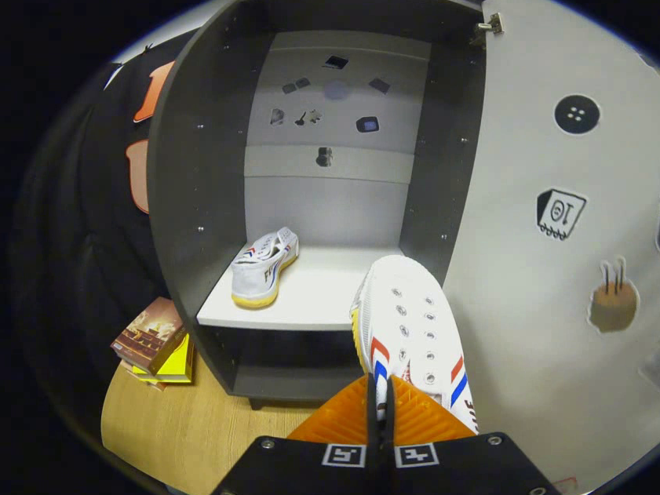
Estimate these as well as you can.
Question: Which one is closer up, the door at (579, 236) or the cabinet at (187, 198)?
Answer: door

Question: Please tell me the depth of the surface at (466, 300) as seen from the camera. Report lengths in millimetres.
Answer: 266

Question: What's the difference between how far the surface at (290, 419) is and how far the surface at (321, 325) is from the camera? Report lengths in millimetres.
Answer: 102

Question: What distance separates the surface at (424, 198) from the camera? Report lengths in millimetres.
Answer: 441

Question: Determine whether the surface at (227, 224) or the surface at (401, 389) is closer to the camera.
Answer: surface at (401, 389)

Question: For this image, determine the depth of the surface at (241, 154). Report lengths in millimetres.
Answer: 485

